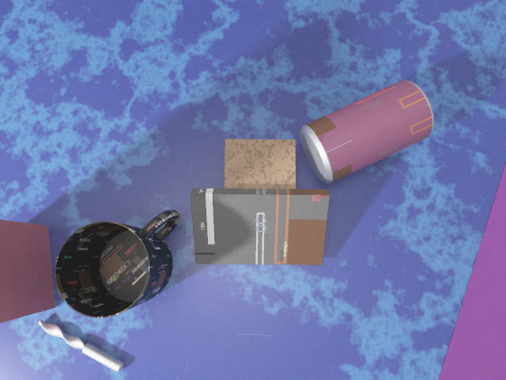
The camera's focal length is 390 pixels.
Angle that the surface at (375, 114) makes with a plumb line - 79 degrees
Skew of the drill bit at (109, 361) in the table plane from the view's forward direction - 63 degrees
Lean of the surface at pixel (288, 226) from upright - 54 degrees
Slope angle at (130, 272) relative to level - 0 degrees
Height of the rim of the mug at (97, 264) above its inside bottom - 9.2 centimeters
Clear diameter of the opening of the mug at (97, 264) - 7.7 centimeters
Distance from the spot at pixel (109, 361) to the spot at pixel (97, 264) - 9.8 centimeters
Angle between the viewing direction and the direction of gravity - 9 degrees
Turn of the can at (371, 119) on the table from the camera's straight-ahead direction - 65 degrees
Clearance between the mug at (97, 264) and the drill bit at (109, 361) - 5.1 centimeters
